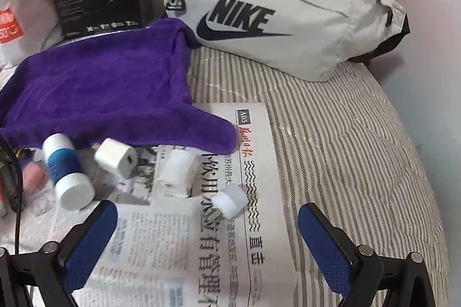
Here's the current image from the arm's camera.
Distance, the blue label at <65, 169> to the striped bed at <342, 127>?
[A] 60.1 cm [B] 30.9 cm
B
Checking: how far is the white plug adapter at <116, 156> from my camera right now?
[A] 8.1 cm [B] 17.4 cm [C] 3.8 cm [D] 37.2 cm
B
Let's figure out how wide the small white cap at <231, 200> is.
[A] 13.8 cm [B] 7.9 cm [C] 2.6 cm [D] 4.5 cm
C
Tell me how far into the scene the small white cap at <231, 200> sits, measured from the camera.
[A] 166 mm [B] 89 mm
A
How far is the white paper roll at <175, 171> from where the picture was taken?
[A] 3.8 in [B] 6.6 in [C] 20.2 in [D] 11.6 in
B
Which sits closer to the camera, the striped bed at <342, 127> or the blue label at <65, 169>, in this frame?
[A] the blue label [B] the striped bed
A
